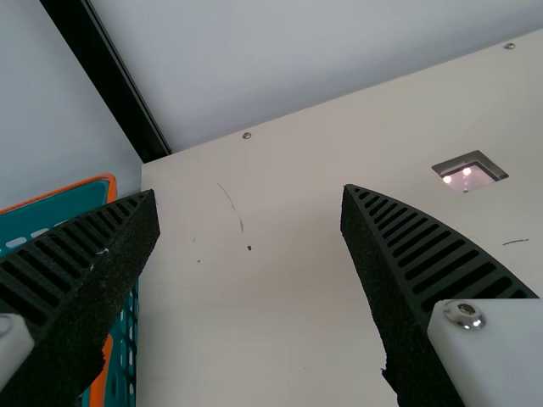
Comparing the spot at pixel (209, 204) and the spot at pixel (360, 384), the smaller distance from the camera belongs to the spot at pixel (360, 384).
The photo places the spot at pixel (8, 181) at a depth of 534 mm.
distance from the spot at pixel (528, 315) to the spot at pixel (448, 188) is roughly 339 mm
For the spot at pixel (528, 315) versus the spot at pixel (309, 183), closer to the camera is the spot at pixel (528, 315).
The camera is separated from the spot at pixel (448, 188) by 370 mm.
